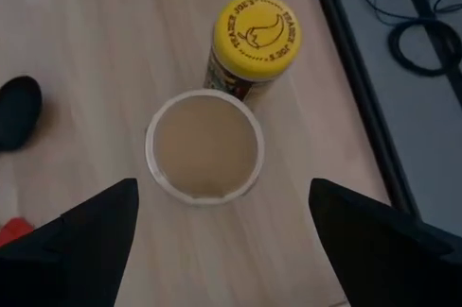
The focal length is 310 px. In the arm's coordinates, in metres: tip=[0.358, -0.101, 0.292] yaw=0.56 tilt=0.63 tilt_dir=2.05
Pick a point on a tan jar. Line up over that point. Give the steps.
Tan jar: at (204, 146)
Going straight down, the gripper lands at: (212, 198)
Error right in the image ≈ -0.004 m
Error up in the image ≈ 0.026 m
Image right, in the arm's axes = (cos(yaw), sin(yaw)) = (cos(0.56), sin(0.56)) = (0.847, 0.531)
Image up, in the arm's axes = (-sin(yaw), cos(yaw)) = (-0.531, 0.847)
Move = error right * image right + error up * image up = -0.004 * (0.847, 0.531) + 0.026 * (-0.531, 0.847) = (-0.017, 0.020) m
Target = tip + move = (0.358, -0.101) + (-0.017, 0.020) = (0.341, -0.081) m
Distance to move = sqrt((-0.017)^2 + 0.020^2) = 0.026 m
Lined up before the move (within 0.02 m)? 0.026 >= 0.02, so no
